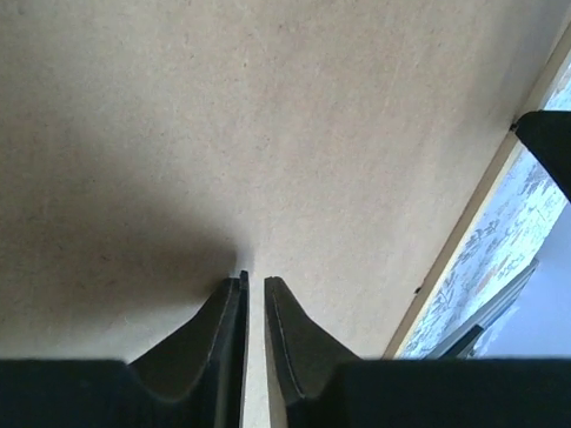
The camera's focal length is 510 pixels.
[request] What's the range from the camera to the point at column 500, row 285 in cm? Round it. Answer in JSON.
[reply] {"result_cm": 63}
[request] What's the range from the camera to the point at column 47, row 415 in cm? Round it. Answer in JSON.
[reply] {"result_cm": 3}
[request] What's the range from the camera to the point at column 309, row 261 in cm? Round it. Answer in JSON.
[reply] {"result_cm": 18}
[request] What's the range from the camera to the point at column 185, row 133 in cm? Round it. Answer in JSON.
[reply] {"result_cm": 10}
